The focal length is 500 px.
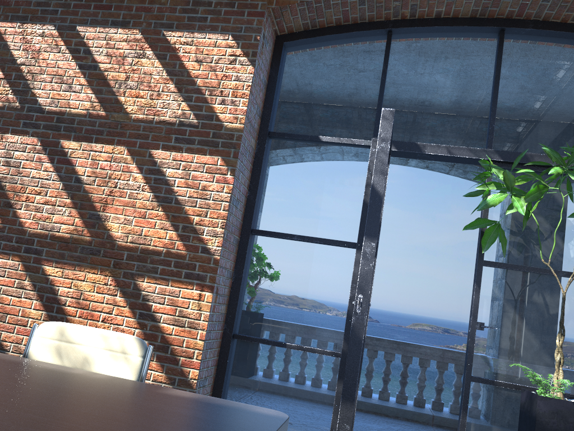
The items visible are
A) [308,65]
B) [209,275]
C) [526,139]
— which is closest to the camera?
[209,275]

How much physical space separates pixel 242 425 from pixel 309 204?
276cm

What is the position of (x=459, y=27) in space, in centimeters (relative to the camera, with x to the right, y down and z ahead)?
(136, -164, 393)

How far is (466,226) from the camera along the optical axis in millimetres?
3491

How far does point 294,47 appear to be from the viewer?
166 inches

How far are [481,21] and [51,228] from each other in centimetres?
370

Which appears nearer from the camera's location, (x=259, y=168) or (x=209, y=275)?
(x=209, y=275)

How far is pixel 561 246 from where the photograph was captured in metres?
3.58

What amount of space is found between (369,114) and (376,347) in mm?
3884

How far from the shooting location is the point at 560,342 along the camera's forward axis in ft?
9.77

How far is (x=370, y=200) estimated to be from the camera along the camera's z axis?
9.95 ft

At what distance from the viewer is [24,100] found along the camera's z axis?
4032 millimetres

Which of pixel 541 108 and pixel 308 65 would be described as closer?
pixel 541 108

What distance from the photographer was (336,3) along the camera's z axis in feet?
12.5

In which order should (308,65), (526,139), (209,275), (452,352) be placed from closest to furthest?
(209,275), (526,139), (308,65), (452,352)

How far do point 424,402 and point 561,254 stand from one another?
377 centimetres

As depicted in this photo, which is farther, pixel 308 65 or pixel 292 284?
pixel 308 65

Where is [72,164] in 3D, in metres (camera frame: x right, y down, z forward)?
(-1.67, -0.55, 3.85)

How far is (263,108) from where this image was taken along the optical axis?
13.4 feet

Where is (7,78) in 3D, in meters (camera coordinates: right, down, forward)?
(-2.31, -1.30, 4.10)

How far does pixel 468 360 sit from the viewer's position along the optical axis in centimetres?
352

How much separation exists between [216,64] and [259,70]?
332mm

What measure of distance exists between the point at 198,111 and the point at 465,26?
7.19 ft
